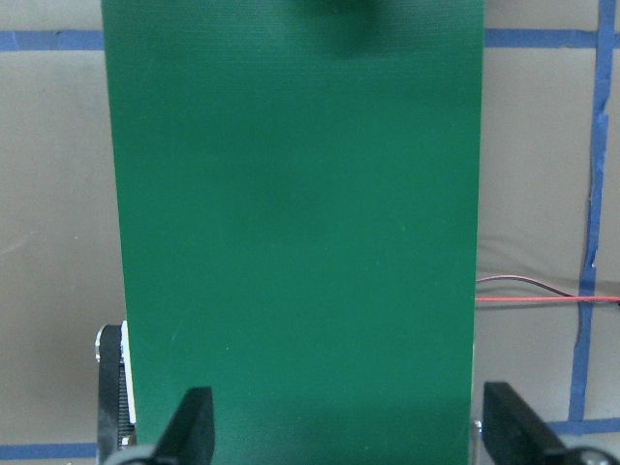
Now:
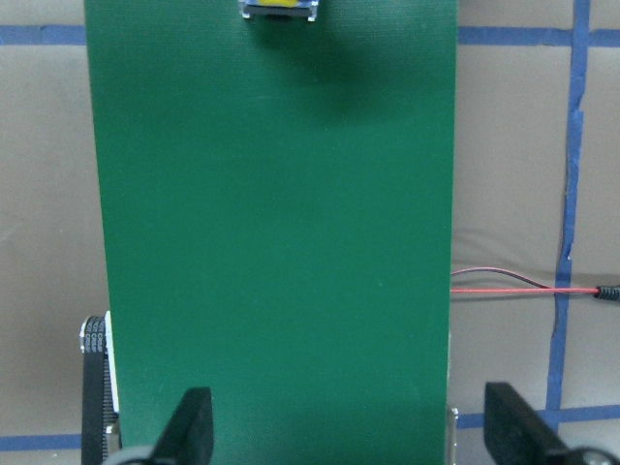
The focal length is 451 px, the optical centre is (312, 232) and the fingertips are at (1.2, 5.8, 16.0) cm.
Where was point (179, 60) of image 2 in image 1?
[195, 68]
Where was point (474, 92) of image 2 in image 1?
[496, 96]
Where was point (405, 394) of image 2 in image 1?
[426, 399]
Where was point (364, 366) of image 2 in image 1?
[385, 372]
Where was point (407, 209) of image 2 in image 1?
[431, 217]
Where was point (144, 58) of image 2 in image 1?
[161, 66]
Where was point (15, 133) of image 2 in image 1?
[31, 139]
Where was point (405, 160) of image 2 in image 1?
[429, 166]
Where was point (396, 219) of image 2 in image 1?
[420, 226]
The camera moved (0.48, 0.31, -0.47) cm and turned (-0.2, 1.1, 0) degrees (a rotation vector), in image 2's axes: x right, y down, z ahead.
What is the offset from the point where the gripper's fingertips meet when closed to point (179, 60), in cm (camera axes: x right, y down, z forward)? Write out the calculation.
Match in image 1: (195, 68)
Lens distortion: small, but the shift is too small to rely on once the turn is undone
Estimated depth ≈ 17.9 cm
Right of the camera = (x - centre x) · depth / focal length = (179 - 312) · 17.9 / 451 = -5.3 cm
Down from the camera = (y - centre y) · depth / focal length = (60 - 232) · 17.9 / 451 = -6.8 cm
Offset = (right, down, depth) - fingertips = (-5.3, -6.8, 17.9) - (1.2, 5.8, 16.0) = (-6.5, -12.6, 1.9) cm
Would the fingertips close on that exact spot? no
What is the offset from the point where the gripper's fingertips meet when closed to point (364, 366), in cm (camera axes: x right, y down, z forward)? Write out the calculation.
Match in image 1: (385, 372)
Lens distortion: small
Without the rotation = (385, 372) rotated by (0.2, -1.1, 0) degrees = (376, 370)
Shift in x = 376 - 364 = 12 px
Pixels from centre = 376 - 312 = 64 px
Depth = (focal length · move right - pixels from centre · move ahead) / shift = (451 · 0.48 - 64 · (-0.47)) / 12 = (216.48 - (-30.08)) / 12 = 246.56 / 12 = 20.5 cm
Right of the camera = (x - centre x) · depth / focal length = (364 - 312) · 20.5 / 451 = 2.4 cm
Down from the camera = (y - centre y) · depth / focal length = (366 - 232) · 20.5 / 451 = 6.1 cm
Offset = (right, down, depth) - fingertips = (2.4, 6.1, 20.5) - (1.2, 5.8, 16.0) = (1.2, 0.3, 4.5) cm
Would the fingertips close on that exact spot? no
